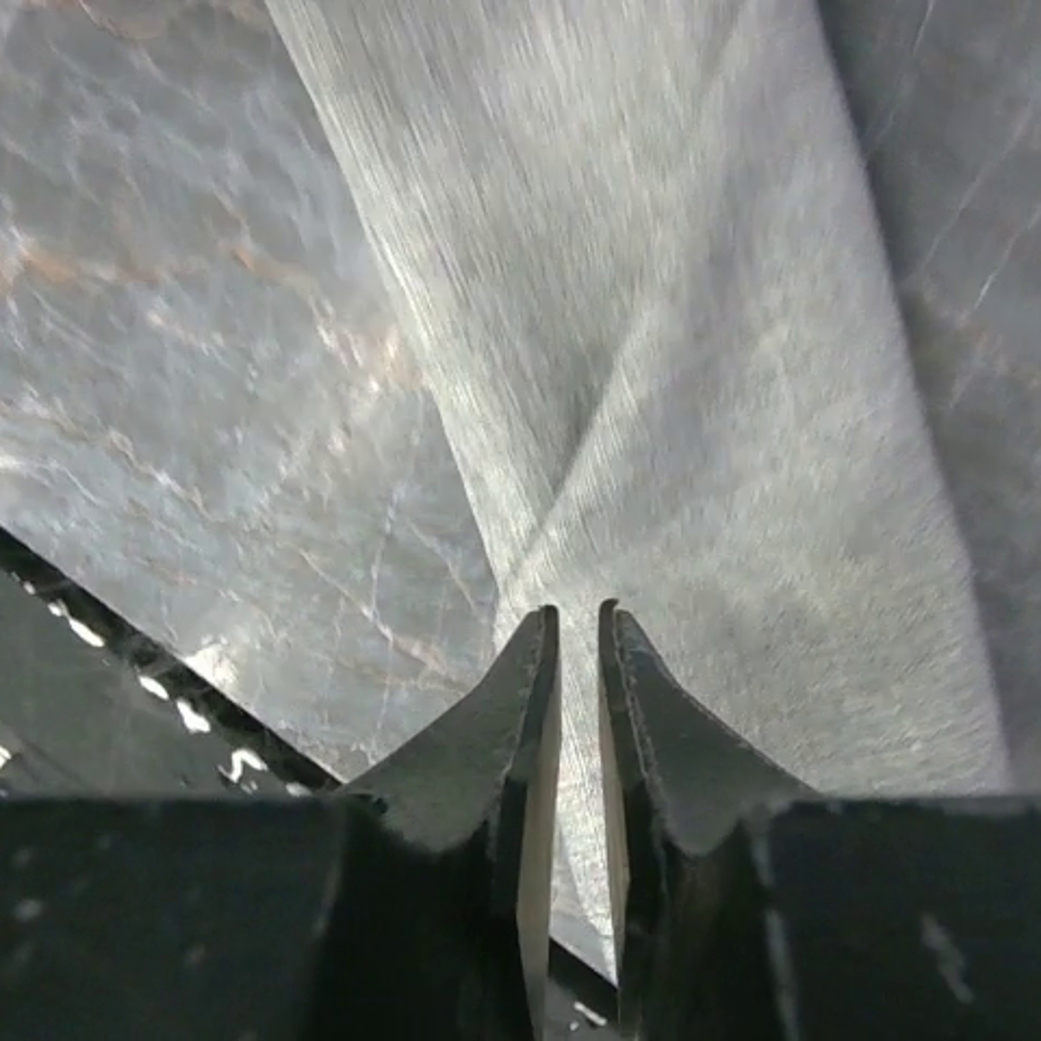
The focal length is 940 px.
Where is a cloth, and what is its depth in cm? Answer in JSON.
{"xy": [597, 150], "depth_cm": 16.8}
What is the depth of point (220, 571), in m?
0.213
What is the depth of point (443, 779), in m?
0.081
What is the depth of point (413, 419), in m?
0.194
